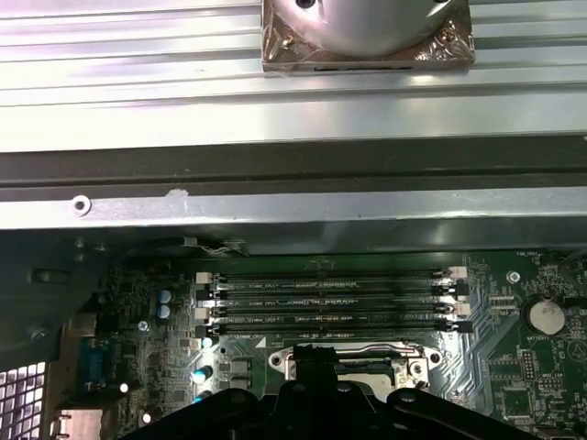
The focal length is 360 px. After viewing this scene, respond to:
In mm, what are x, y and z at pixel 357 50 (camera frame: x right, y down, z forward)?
(48, -130, 271)

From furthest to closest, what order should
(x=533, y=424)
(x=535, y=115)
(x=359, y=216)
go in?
(x=535, y=115) → (x=533, y=424) → (x=359, y=216)

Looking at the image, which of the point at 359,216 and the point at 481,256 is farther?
the point at 481,256

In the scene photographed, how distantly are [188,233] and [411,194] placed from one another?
126mm

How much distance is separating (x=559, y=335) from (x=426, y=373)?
0.281 ft

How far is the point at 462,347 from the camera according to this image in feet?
0.71

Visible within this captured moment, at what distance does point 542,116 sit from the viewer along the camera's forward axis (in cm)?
26.8

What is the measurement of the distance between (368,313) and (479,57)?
21.5 cm

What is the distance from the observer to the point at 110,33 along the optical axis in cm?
29.0

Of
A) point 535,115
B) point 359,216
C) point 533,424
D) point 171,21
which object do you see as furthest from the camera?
point 171,21

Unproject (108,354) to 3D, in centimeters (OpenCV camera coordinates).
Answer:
(-11.5, 8.1, 22.4)

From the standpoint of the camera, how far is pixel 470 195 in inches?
3.22

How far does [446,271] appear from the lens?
0.21 m

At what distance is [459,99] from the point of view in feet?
0.90

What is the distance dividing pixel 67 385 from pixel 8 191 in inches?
6.42

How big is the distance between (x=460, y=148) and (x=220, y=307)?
0.575 ft

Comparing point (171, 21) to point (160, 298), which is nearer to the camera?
point (160, 298)

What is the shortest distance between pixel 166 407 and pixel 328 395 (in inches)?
5.86

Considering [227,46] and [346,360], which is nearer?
[346,360]

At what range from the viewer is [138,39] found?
0.29m

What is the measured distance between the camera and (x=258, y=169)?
0.08 metres

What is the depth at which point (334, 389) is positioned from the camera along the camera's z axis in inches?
4.55

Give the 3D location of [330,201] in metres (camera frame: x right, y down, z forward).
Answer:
(0.008, -0.005, 0.083)
